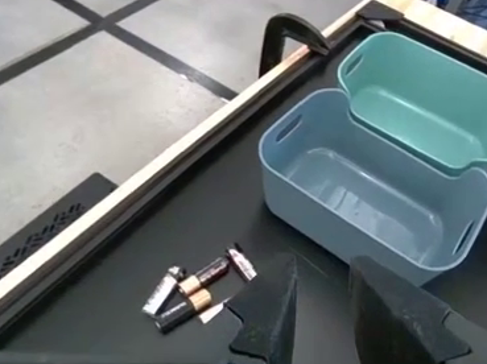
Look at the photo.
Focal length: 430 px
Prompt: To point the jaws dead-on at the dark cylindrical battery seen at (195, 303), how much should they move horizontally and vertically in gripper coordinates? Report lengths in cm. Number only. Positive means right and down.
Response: (-8.6, 14.9)

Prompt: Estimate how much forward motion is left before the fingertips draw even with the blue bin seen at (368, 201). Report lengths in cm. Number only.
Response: 34.6

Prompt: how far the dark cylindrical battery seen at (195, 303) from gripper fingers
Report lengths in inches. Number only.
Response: 10.8

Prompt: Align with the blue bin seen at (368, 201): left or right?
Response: right

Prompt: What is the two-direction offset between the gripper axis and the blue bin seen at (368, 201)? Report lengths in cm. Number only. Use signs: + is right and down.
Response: (8.2, 10.3)

